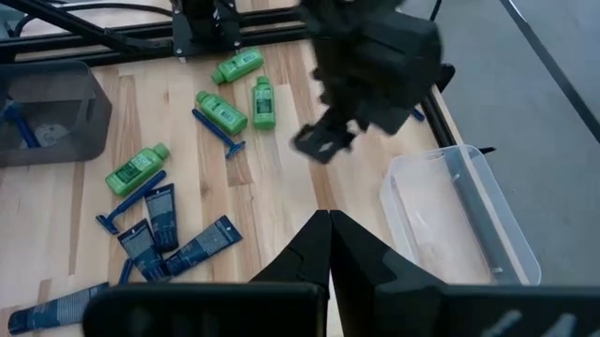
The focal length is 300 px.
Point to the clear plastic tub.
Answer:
[469, 220]

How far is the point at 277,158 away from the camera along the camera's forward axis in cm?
50.4

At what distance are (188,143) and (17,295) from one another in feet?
0.997

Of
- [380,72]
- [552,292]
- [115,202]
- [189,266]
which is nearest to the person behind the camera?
[552,292]

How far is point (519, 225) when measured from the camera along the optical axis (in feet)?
4.552

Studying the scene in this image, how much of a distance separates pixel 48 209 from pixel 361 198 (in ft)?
1.560

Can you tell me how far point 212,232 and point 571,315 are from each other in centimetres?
43.9

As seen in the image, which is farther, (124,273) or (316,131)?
(124,273)

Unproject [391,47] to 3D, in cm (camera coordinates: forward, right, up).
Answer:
(25.3, 7.6, 10.2)

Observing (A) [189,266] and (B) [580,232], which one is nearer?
(A) [189,266]

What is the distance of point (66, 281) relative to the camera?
0.414 metres

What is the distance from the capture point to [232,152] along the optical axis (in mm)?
498

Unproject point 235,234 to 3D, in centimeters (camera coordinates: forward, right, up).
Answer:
(44.5, -9.4, -9.5)

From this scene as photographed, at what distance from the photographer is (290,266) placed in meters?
0.065

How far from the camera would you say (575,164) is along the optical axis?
5.042 ft

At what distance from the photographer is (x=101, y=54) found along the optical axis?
56.2cm

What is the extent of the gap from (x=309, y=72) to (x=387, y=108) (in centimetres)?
29.5

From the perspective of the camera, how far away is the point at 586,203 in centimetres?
144.5
